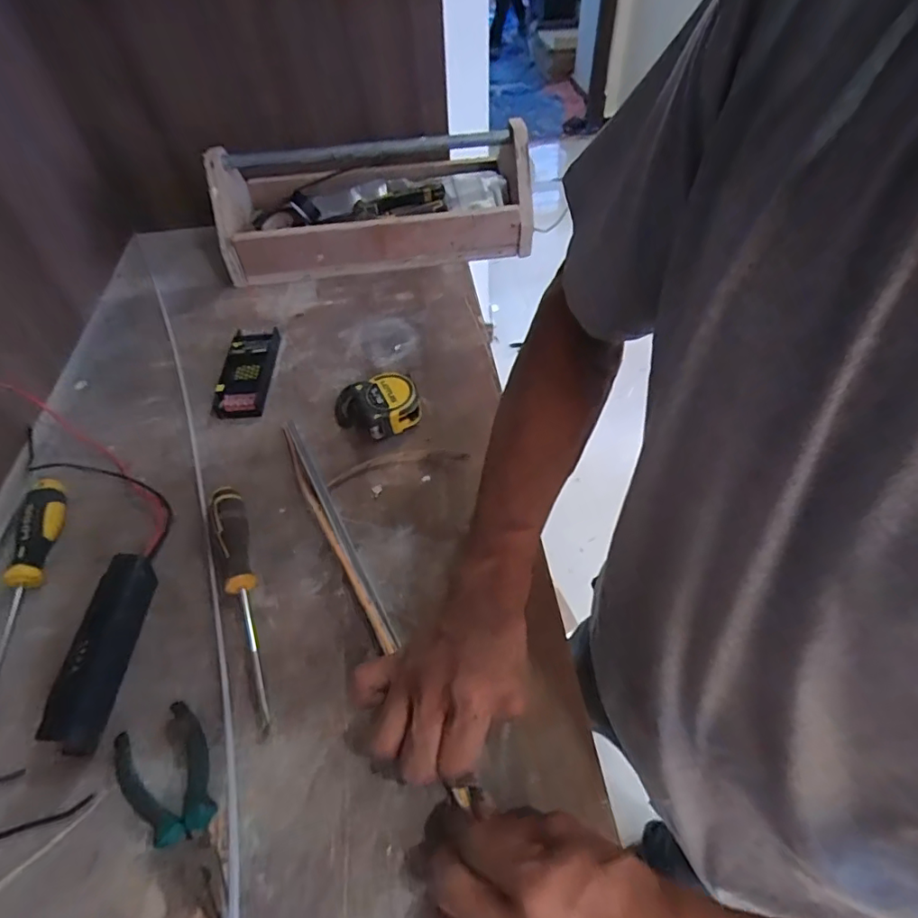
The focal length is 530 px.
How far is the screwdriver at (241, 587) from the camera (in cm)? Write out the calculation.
Edges: (224, 487), (262, 735)
Real size across the view ~ 21.4 cm
Size in pixels = sqrt((262 - 224)**2 + (735 - 487)**2) = 251 px
Distance = focal length * real size / size in pixels = 530 * 21.4 / 251 = 45.2 cm
